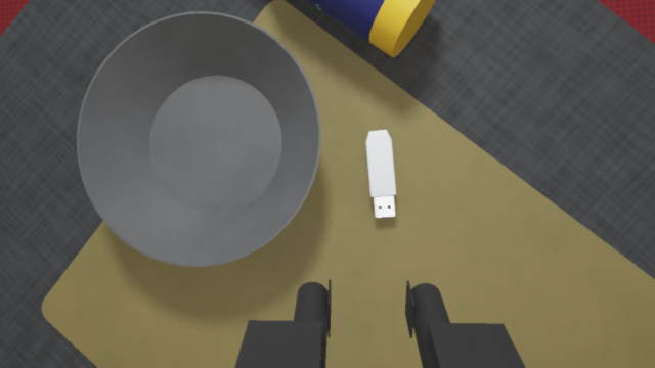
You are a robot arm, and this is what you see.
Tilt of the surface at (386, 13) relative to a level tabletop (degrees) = 33
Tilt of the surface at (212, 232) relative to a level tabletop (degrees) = 48
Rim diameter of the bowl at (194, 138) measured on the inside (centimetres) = 13.7
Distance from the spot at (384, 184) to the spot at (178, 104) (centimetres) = 13.5
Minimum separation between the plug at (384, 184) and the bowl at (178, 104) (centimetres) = 3.5
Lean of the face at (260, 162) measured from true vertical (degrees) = 90
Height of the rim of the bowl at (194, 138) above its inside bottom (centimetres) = 3.0
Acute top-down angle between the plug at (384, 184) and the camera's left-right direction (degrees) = 85
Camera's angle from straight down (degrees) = 8
